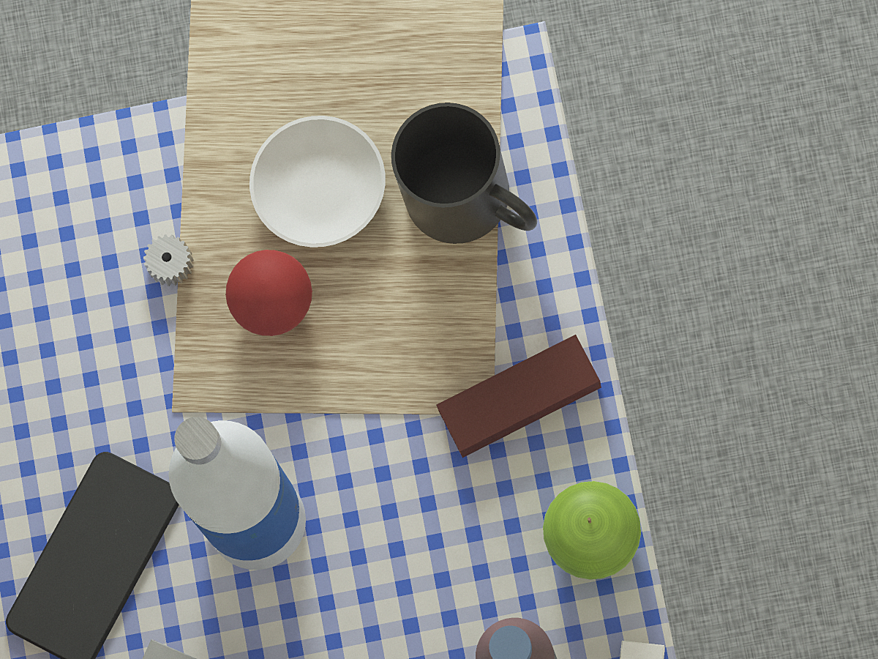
**Question:** What is the distance between the camera and the block near (519, 395)?
Options: 1.45 m | 0.79 m | 2.67 m
**Answer:** 2.67 m

**Question:** What's the depth to the gear near (164, 253)?
Options: 2.73 m | 5.79 m
**Answer:** 2.73 m

**Question:** What distance is the spot at (69, 30) from the camera at?
Options: 3.75 m | 7.93 m | 35.43 m | 16.76 m
**Answer:** 3.75 m

**Question:** Tell me the distance from the viewpoint to the phone near (93, 559).
Options: 10.07 m | 4.17 m | 2.69 m | 6.48 m
**Answer:** 2.69 m

**Question:** Who's closer to the camera, the mug near (454, 175) or the spot at (726, 250)?
Options: the mug near (454, 175) | the spot at (726, 250)
**Answer:** the mug near (454, 175)

**Question:** How far does the camera sit from the spot at (231, 312)?
Options: 1.32 m | 11.23 m | 2.69 m | 5.50 m
**Answer:** 2.69 m

**Question:** From where this photo was taken, how far away is the spot at (189, 219)?
Options: 2.75 m | 1.62 m
**Answer:** 2.75 m

